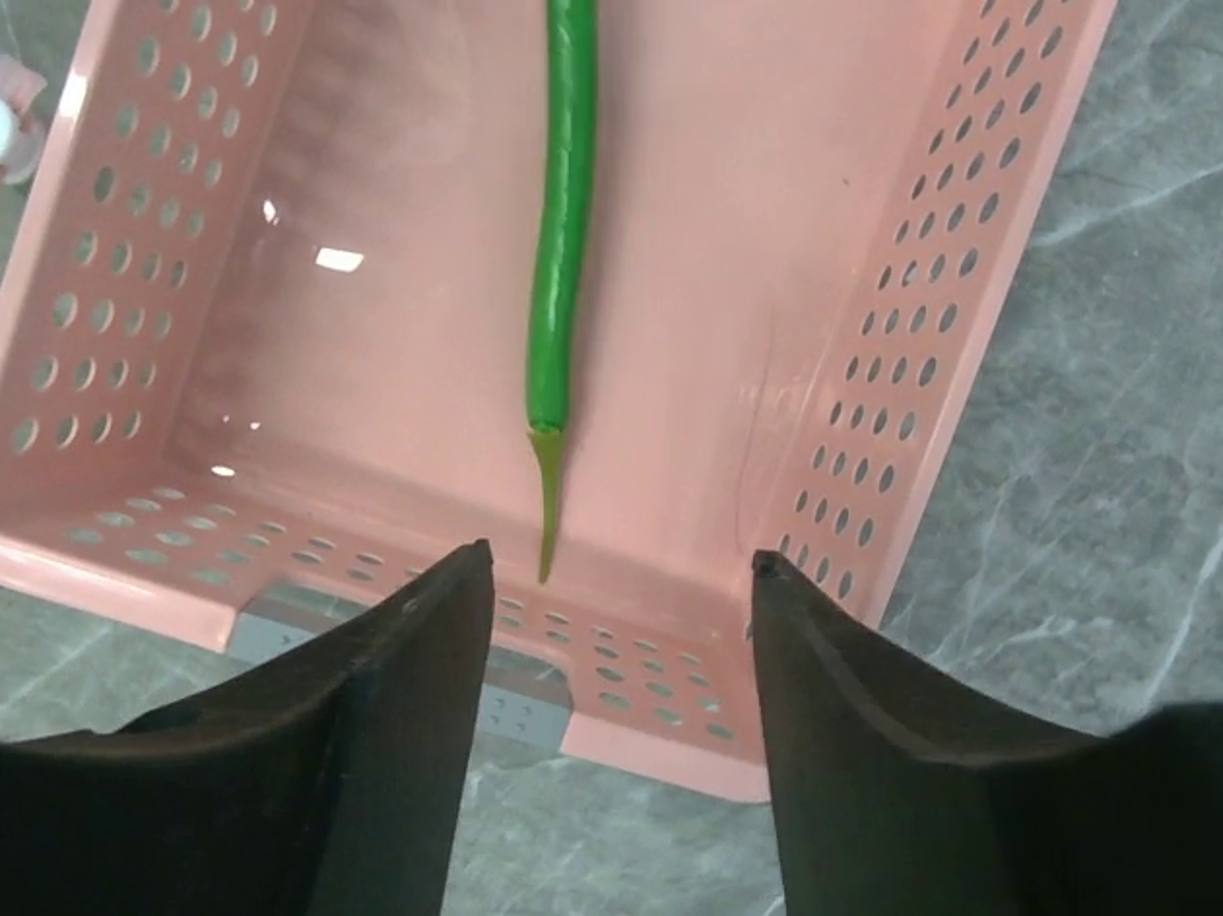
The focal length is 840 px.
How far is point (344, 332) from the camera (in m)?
0.261
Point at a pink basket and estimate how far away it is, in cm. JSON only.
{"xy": [134, 292], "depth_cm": 21.3}
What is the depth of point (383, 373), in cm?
26.4
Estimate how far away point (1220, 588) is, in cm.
31.9
